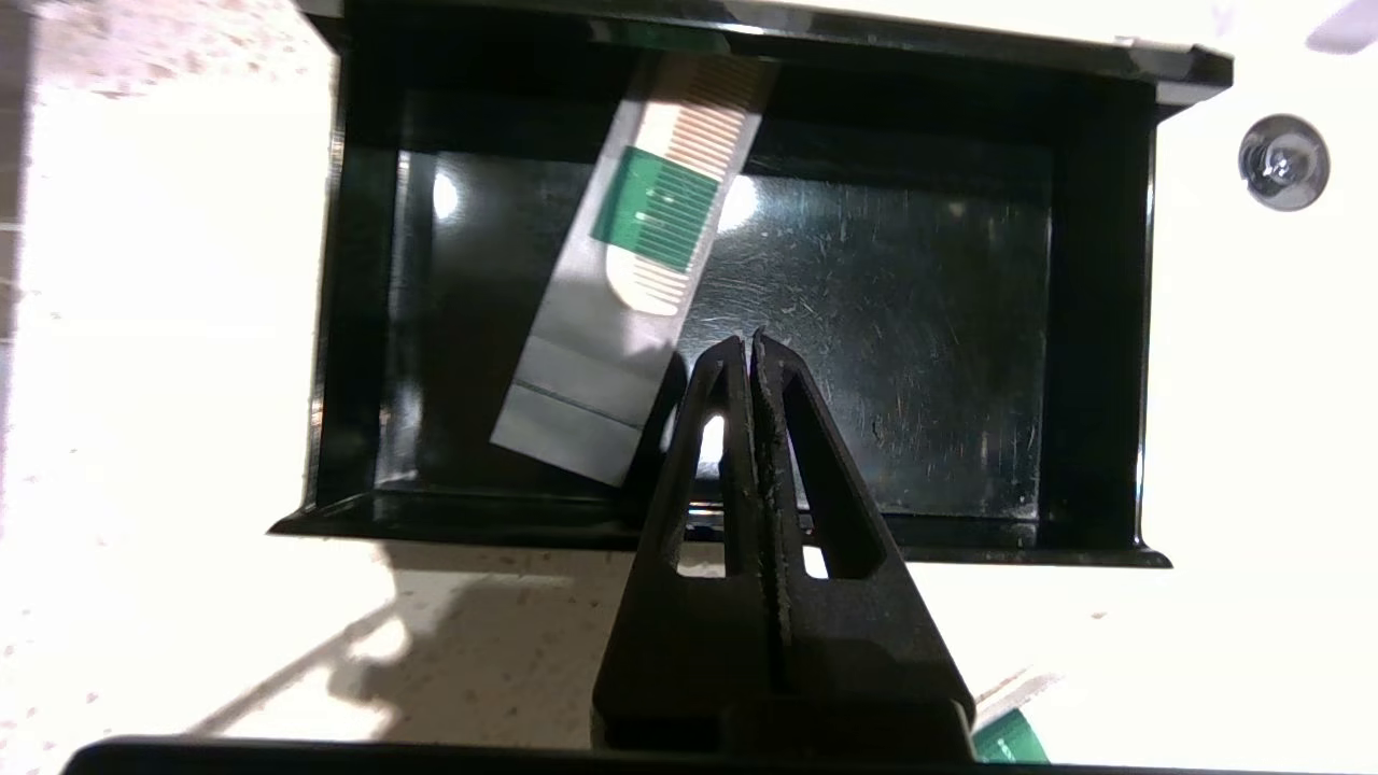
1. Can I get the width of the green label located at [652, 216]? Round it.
Probably around 3 cm.
